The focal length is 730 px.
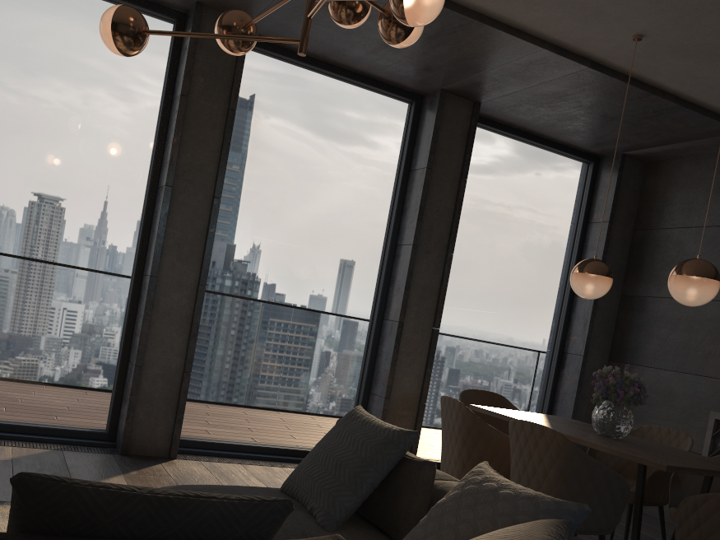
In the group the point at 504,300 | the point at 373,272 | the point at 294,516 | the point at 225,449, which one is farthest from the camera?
the point at 504,300

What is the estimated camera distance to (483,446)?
3.68m

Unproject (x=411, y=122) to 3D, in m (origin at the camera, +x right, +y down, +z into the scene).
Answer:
(0.41, -1.16, 5.92)

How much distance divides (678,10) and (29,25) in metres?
3.83

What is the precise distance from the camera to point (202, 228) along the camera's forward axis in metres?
4.94

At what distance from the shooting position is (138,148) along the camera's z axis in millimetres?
5020

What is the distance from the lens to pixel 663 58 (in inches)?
183

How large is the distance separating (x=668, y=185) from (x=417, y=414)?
9.78 feet

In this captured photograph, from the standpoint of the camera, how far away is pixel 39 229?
474 centimetres

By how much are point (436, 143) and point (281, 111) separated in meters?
1.22

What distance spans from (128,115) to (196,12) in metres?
0.80

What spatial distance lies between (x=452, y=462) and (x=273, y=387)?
2027 millimetres

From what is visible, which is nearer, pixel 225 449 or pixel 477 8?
pixel 477 8

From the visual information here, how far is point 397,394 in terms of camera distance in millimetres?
5639

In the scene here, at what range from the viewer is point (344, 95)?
570 centimetres

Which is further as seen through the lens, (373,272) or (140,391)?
(373,272)

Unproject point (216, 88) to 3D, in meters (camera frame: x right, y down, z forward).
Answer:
(-0.96, -1.20, 4.98)

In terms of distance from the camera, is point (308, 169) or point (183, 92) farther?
point (308, 169)

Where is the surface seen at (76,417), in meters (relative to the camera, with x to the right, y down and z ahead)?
(-1.93, 1.00, 4.83)

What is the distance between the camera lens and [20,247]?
4683 millimetres

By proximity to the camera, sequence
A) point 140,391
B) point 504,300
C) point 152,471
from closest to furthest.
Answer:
point 152,471, point 140,391, point 504,300

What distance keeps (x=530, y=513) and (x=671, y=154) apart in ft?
16.6

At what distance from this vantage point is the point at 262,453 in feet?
17.7
